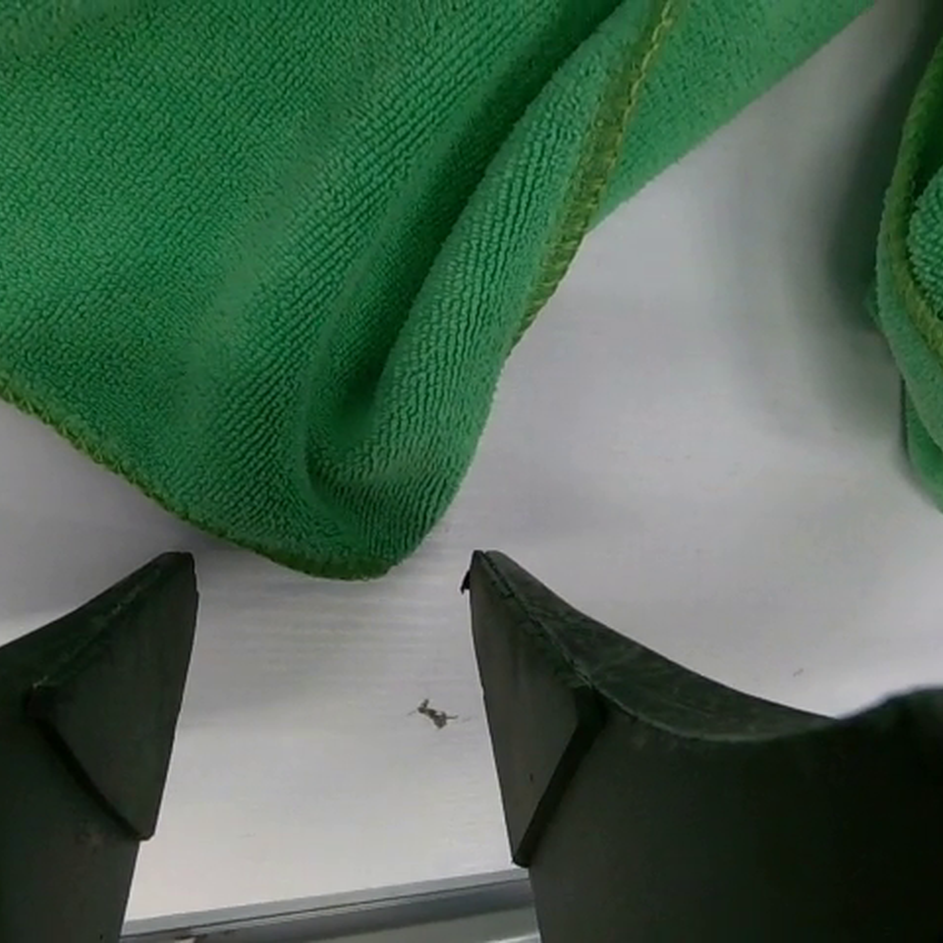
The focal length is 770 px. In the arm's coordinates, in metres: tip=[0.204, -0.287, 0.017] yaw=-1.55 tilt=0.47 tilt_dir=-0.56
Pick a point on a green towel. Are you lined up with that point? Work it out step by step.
Green towel: pixel (930, 293)
Going straight down, the gripper lands at: (330, 566)
Gap right in the image ≈ 0.096 m
Gap up in the image ≈ 0.052 m
Image right, in the arm's axes = (cos(yaw), sin(yaw)) = (cos(-1.55), sin(-1.55)) = (0.021, -1.000)
Image up, in the arm's axes = (-sin(yaw), cos(yaw)) = (1.000, 0.021)
Move = gap right × image right + gap up × image up = 0.096 × (0.021, -1.000) + 0.052 × (1.000, 0.021) = (0.054, -0.095) m
Goal = tip + move = (0.204, -0.287) + (0.054, -0.095) = (0.258, -0.382) m
Length of the move = √(0.054² + (-0.095)²) = 0.109 m
Lined up (within 0.02 m)? 0.109 ≥ 0.02, so no
